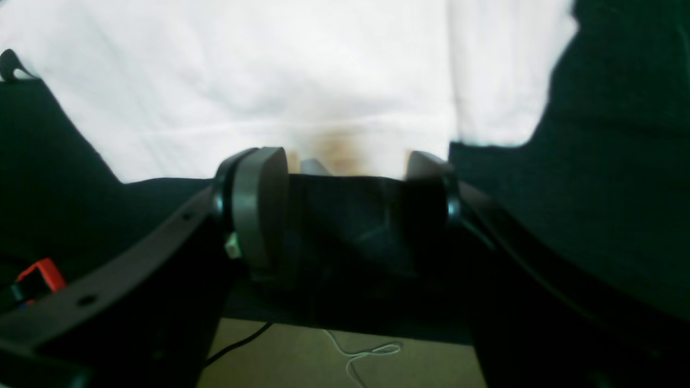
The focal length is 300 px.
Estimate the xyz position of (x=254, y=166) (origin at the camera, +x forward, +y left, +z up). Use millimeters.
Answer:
(88, 26, 8)

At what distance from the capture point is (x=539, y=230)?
0.135 m

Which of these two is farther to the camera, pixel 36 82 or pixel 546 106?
pixel 36 82

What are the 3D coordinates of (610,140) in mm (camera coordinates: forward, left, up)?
(120, -106, 21)

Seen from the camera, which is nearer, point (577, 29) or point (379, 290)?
point (577, 29)

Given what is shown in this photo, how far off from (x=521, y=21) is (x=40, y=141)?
0.863 feet

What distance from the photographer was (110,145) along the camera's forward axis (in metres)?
0.167

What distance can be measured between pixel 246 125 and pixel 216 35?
0.133 ft

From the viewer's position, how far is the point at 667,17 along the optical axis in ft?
0.347

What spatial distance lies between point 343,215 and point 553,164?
0.095 meters

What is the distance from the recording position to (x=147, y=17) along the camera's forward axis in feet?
0.452

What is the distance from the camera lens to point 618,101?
0.379 feet

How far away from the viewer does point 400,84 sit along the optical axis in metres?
0.127

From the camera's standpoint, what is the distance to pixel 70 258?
0.209 m

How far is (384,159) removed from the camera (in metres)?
0.141

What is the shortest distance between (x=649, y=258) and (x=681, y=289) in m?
0.021

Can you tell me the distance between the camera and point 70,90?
15.8cm

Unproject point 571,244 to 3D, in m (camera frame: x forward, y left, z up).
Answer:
(0.134, -0.100, -0.022)

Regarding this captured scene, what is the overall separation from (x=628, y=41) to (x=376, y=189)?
0.362ft
